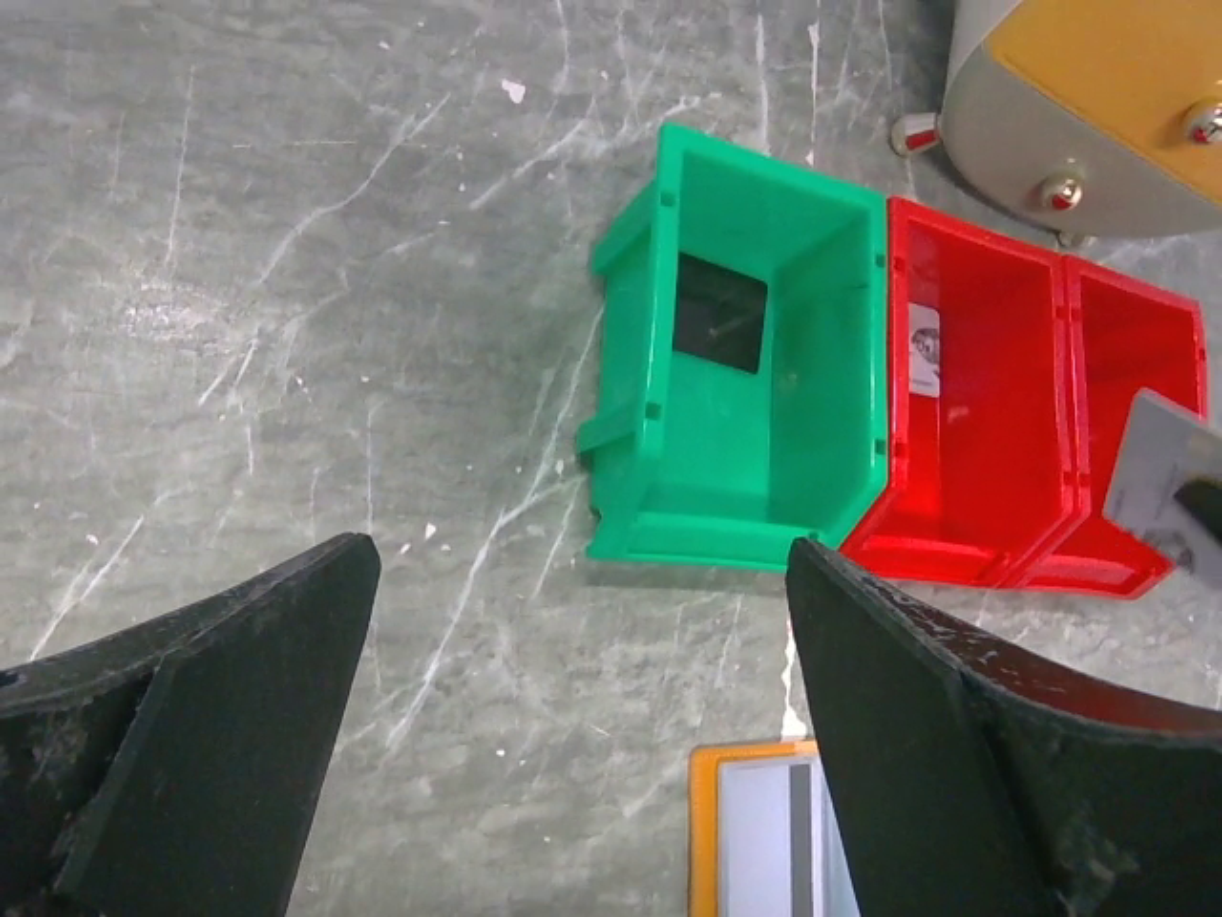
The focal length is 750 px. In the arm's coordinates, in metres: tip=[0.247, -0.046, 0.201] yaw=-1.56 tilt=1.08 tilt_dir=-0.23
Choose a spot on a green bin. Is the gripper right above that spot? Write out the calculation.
Green bin: at (732, 444)
Going straight down, the gripper lands at: (439, 573)
Error right in the picture ≈ 0.149 m
Error up in the picture ≈ 0.069 m
Picture right, in the arm's axes = (cos(yaw), sin(yaw)) = (cos(-1.56), sin(-1.56)) = (0.011, -1.000)
Picture up, in the arm's axes = (-sin(yaw), cos(yaw)) = (1.000, 0.011)
Move = error right × picture right + error up × picture up = 0.149 × (0.011, -1.000) + 0.069 × (1.000, 0.011) = (0.071, -0.148) m
New position = tip + move = (0.247, -0.046) + (0.071, -0.148) = (0.318, -0.194) m
Distance to move = √(0.071² + (-0.148)²) = 0.164 m
Lined up (within 0.02 m)? 0.164 ≥ 0.02, so no
